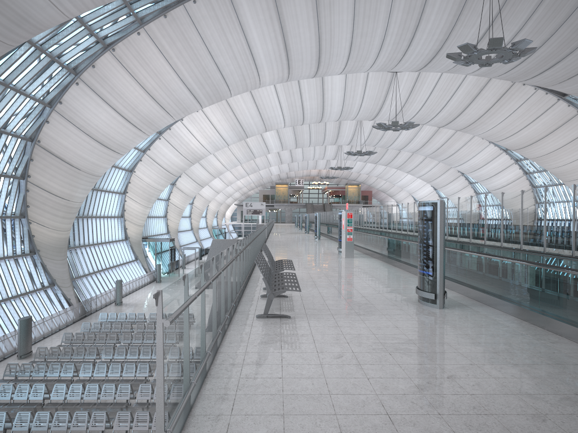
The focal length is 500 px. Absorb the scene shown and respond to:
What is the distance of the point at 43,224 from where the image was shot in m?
30.6

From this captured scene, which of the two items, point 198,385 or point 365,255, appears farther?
point 365,255

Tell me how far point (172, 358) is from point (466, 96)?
47044 millimetres

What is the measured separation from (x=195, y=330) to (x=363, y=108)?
46.2 m

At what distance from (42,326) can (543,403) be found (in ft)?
90.2

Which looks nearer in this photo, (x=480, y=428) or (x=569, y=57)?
(x=480, y=428)

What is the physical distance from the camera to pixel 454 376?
4.96 meters

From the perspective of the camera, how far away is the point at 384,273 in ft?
46.5

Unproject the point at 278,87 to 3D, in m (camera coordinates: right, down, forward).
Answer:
(-0.92, -11.40, 44.23)

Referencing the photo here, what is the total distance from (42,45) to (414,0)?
18785mm

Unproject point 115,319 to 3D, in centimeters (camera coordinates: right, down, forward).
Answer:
(-1006, 600, 2901)

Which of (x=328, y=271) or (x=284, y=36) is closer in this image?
(x=328, y=271)

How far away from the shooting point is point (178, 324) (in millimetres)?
4064

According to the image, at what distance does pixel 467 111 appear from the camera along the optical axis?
47942 mm

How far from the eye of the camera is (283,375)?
4.96 metres

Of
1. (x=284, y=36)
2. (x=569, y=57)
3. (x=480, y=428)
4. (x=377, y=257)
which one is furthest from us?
(x=569, y=57)

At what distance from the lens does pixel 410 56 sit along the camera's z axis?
32.2 meters

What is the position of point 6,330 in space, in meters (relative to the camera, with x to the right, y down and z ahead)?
(-14.08, 5.67, 24.95)

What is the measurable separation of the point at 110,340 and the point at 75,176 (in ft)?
38.6

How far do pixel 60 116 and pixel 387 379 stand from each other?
27.4 m

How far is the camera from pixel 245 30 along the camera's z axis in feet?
89.6

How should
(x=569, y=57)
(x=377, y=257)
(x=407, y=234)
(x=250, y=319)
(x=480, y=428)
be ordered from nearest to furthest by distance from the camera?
(x=480, y=428)
(x=250, y=319)
(x=377, y=257)
(x=407, y=234)
(x=569, y=57)

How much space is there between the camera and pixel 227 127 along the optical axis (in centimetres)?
4737
